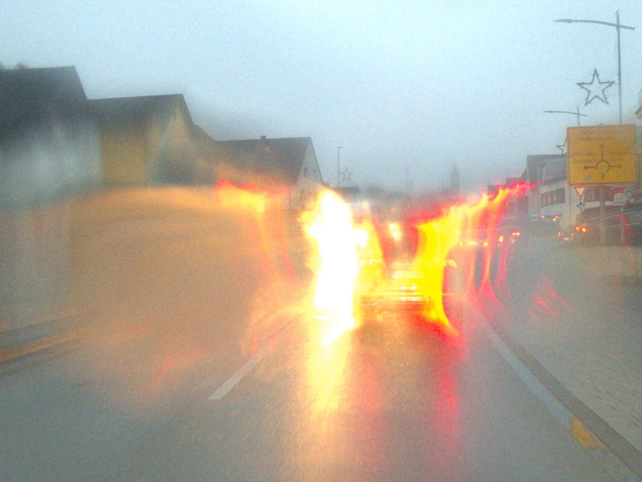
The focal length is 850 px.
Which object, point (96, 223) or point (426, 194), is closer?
point (426, 194)

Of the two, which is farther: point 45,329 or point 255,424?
point 45,329

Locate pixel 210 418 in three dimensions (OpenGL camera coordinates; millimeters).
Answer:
(-939, -1443, -7368)

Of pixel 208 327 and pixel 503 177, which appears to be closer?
pixel 208 327

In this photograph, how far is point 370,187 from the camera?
13223 millimetres

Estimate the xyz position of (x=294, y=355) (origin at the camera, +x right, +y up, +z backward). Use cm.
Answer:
(-34, -139, -1095)

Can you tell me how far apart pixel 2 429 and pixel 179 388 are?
76.2 inches

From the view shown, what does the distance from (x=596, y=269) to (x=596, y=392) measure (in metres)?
14.4

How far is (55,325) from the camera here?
1414cm

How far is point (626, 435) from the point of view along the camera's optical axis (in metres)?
6.42

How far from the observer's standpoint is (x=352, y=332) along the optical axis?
13.2m

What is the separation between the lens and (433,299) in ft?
42.5

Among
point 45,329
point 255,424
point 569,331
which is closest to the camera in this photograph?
point 255,424

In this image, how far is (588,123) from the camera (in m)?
22.3

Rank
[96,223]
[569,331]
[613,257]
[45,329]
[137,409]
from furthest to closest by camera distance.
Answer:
[96,223] → [613,257] → [45,329] → [569,331] → [137,409]

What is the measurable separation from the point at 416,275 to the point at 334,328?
4.92 ft

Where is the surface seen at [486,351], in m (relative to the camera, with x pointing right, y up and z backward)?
(2.18, -1.38, -11.15)

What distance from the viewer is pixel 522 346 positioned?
11.5 m

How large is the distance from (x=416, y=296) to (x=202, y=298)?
878cm

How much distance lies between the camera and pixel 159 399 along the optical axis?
8.21 metres

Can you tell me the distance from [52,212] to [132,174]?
11.4m

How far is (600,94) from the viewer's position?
96.4 feet

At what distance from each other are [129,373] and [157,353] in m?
1.65
